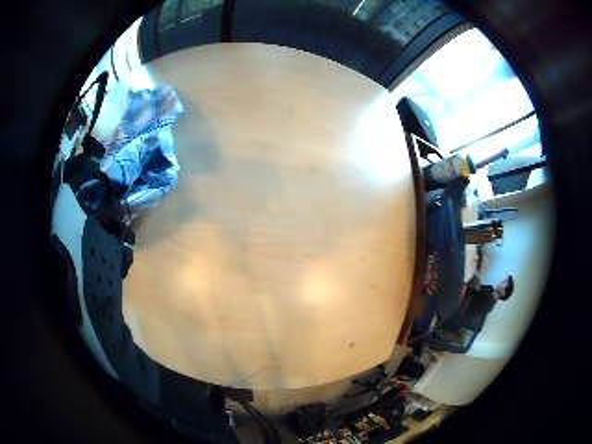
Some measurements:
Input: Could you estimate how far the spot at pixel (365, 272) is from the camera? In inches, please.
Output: Approx. 9.8 in
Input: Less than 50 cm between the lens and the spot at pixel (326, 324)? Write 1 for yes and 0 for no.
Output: 1
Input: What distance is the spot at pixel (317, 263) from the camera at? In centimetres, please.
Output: Approx. 23.0 cm
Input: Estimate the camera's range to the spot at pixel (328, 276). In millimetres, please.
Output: Approx. 231 mm
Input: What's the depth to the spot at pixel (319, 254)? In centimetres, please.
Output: Approx. 23.4 cm
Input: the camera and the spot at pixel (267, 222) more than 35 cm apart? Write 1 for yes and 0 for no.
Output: 0
